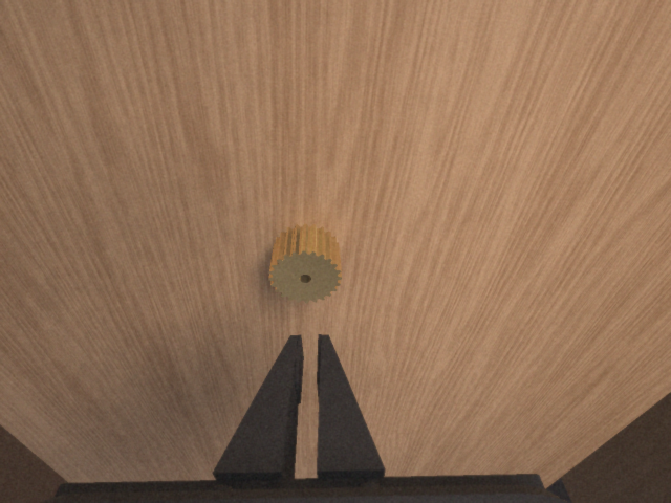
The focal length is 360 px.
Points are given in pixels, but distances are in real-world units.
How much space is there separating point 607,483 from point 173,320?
76.4cm

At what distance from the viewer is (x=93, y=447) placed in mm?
323

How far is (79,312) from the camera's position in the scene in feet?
0.677

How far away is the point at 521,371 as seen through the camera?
263mm

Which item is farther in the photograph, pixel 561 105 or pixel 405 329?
pixel 405 329

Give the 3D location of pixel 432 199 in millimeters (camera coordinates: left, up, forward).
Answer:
(-44, 24, 165)

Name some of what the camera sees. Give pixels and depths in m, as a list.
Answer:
- gear (305,259): 0.159 m

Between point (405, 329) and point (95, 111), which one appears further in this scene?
point (405, 329)

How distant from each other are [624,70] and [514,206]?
0.205 ft

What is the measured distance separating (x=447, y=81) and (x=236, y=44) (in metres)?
0.076

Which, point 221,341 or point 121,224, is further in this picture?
point 221,341

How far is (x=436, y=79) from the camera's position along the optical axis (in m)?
0.131

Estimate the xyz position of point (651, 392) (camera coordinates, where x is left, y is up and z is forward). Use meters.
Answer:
(-0.254, -0.113, 0.289)

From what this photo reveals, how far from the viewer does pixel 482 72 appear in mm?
130

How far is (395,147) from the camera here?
0.485 feet

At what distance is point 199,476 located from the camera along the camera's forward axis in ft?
1.229

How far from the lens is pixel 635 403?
301 mm

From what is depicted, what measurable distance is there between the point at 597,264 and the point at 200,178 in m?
0.207
